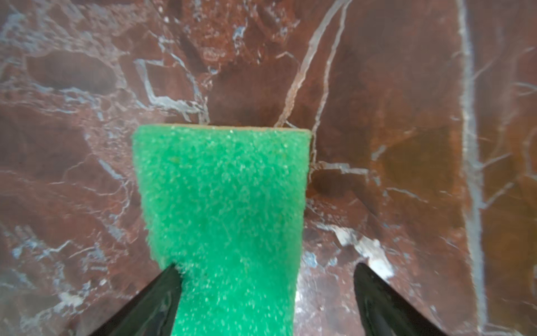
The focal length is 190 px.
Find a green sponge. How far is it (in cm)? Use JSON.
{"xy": [222, 179], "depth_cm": 7.3}
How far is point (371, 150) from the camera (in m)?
0.09
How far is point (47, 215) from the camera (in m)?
0.10
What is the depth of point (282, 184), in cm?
7.4
